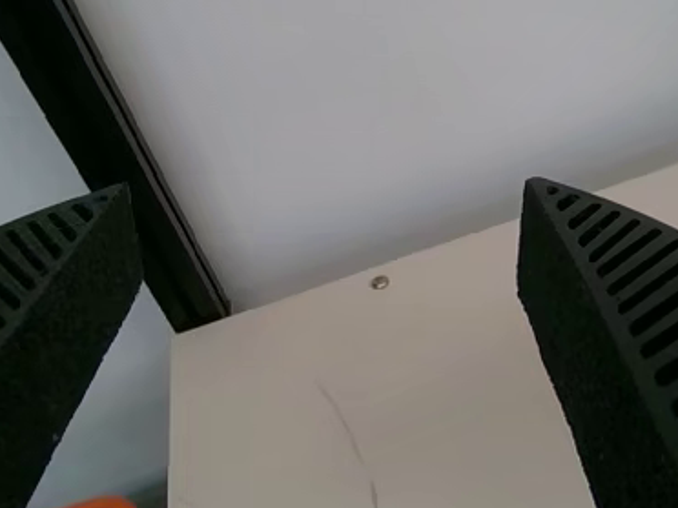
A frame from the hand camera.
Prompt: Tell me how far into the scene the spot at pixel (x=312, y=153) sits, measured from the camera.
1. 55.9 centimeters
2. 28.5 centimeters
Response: 1

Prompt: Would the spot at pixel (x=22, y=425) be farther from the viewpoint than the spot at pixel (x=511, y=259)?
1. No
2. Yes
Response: 1

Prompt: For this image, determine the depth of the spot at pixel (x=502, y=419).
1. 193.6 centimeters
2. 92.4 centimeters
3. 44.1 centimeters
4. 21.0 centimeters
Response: 3

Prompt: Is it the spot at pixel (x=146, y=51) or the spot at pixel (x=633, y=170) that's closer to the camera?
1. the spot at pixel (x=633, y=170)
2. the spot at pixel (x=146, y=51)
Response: 2

